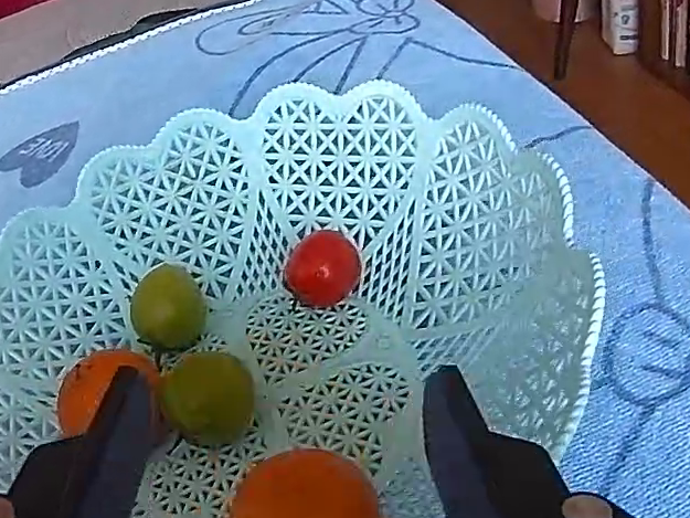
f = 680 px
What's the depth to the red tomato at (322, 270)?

23.8 cm

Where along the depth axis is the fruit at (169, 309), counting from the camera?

24.3 cm

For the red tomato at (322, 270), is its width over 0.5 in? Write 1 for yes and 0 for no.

1

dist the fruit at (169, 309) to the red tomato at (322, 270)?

5.7 cm

